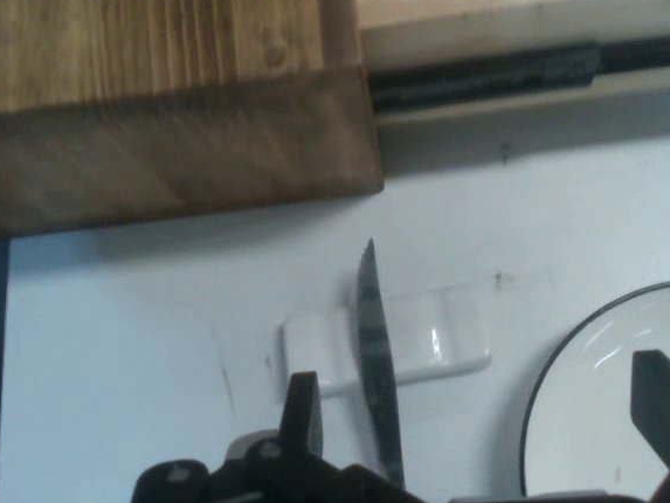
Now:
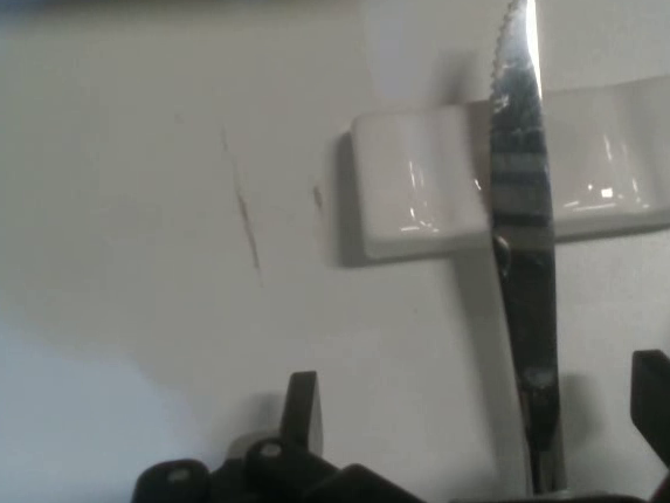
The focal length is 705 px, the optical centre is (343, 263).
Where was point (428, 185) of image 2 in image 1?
[326, 355]
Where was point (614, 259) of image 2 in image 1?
[445, 390]
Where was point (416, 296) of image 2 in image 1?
[328, 420]
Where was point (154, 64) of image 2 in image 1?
[172, 288]
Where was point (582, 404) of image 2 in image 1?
[429, 482]
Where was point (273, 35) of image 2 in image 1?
[240, 266]
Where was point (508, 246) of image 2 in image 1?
[375, 388]
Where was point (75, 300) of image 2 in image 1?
[127, 433]
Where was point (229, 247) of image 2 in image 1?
[217, 396]
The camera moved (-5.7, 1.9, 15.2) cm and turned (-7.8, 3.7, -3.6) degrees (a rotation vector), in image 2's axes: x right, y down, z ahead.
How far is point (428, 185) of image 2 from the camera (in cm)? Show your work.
Same point in image 1: (326, 355)
Lens distortion: small
With the camera's turn undone = (326, 355) rotated by (7.8, -3.7, 3.6) degrees = (278, 256)
Parallax in x = 278 − 428 = -150 px
Pixels from centre = 278 − 343 = -65 px
Depth = (focal length × move right − pixels from centre × move ahead) ÷ parallax = (705 × (-5.7) − (-65) × 15.2) ÷ (-150) = (-4018.5 − (-988)) ÷ (-150) = -3030.5 ÷ (-150) = 20.2 cm
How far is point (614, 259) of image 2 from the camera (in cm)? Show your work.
Same point in image 1: (445, 390)
Lens distortion: small
With the camera's turn undone = (445, 390) rotated by (7.8, -3.7, 3.6) degrees = (393, 297)
Parallax in x = 393 − 614 = -221 px
Pixels from centre = 393 − 343 = 50 px
Depth = (focal length × move right − pixels from centre × move ahead) ÷ parallax = (705 × (-5.7) − 50 × 15.2) ÷ (-221) = (-4018.5 − 760) ÷ (-221) = -4778.5 ÷ (-221) = 21.6 cm
